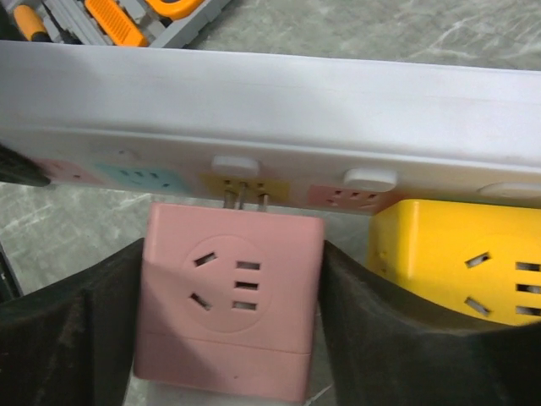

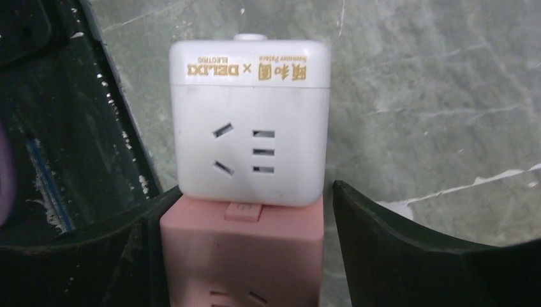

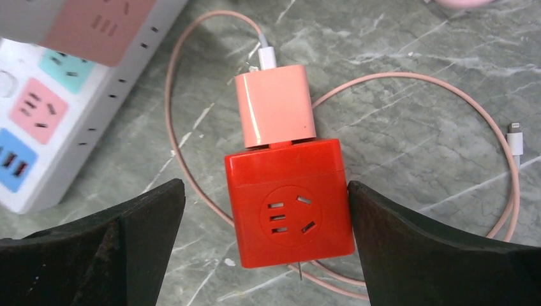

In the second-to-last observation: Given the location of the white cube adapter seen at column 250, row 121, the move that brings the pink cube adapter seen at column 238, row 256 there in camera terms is 0.4cm to the right, 4.4cm up and 0.1cm back.
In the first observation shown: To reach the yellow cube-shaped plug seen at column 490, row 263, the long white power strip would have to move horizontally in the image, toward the right.
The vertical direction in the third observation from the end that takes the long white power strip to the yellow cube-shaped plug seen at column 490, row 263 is down.
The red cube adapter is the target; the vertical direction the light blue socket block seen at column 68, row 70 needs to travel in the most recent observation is down.
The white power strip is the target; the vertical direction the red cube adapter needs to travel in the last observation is up.
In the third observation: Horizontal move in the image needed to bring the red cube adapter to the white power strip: left.
